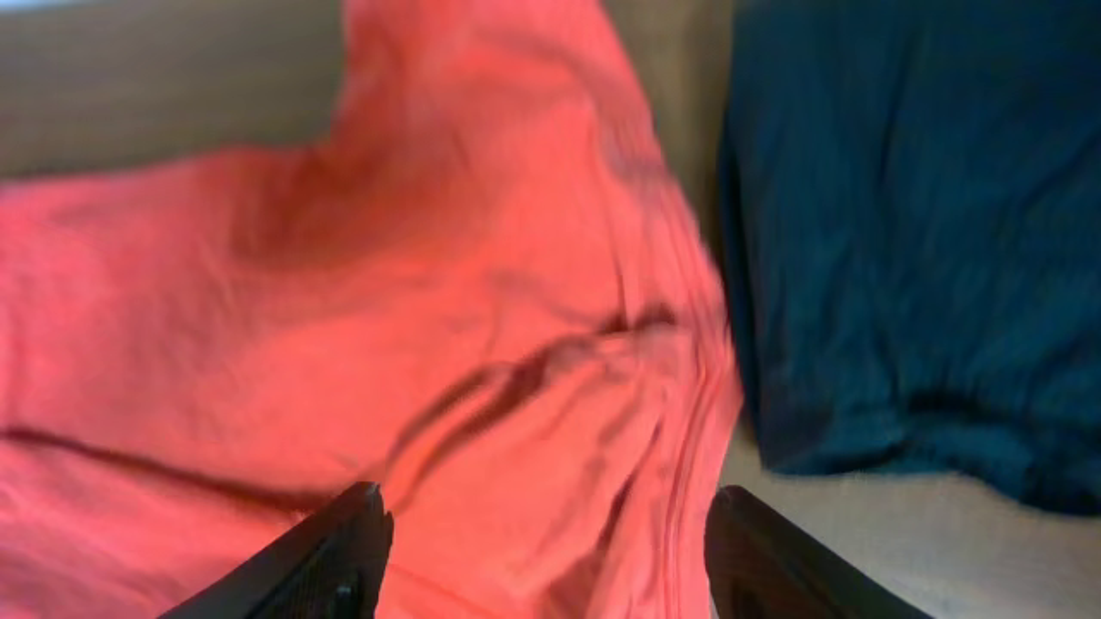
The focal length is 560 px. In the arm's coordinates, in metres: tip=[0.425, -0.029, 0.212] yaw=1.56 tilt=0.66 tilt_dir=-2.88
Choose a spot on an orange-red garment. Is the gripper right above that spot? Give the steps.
Orange-red garment: pixel (403, 306)
Where the gripper would land: (627, 451)
Gap right in the picture ≈ -0.136 m
Gap up in the picture ≈ 0.086 m
Picture right, in the arm's axes = (cos(yaw), sin(yaw)) = (cos(1.56), sin(1.56)) = (0.011, 1.000)
Picture up, in the arm's axes = (-sin(yaw), cos(yaw)) = (-1.000, 0.011)
Move = gap right × picture right + gap up × picture up = -0.136 × (0.011, 1.000) + 0.086 × (-1.000, 0.011) = (-0.087, -0.135) m
Goal = tip + move = (0.425, -0.029) + (-0.087, -0.135) = (0.338, -0.164) m
Length of the move = √((-0.087)² + (-0.135)²) = 0.161 m
Lined up (within 0.02 m)? 0.161 ≥ 0.02, so no
